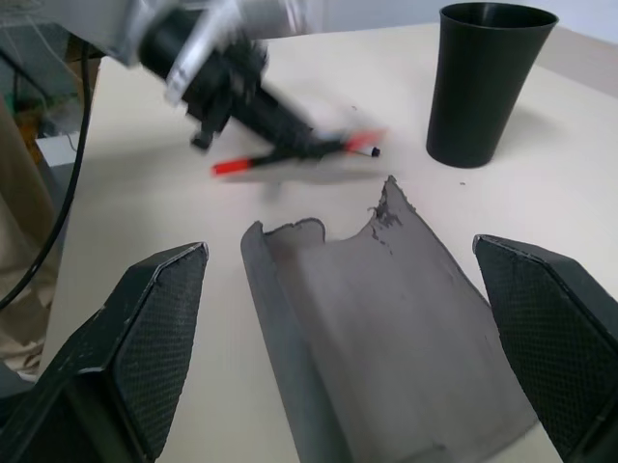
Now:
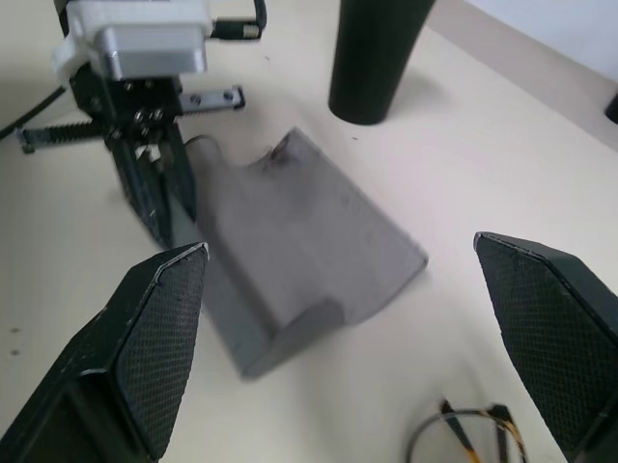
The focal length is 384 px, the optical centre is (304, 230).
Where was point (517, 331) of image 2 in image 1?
on the gripper
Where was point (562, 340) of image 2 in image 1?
on the gripper
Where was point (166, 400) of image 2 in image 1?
on the gripper
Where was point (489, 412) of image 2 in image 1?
out of view
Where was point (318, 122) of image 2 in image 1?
[419, 170]
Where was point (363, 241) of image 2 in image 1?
hidden
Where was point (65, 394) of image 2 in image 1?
on the gripper
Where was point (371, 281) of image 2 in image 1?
hidden
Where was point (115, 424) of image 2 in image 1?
on the gripper
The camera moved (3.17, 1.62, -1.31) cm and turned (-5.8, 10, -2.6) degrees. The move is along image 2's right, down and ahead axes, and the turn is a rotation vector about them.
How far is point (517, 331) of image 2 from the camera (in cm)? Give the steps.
In image 1: it moves with the camera, so can't triangulate
Estimated depth ≈ 8.3 cm
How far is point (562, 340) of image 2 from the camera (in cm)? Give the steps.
In image 1: it moves with the camera, so can't triangulate
Estimated depth ≈ 6.8 cm
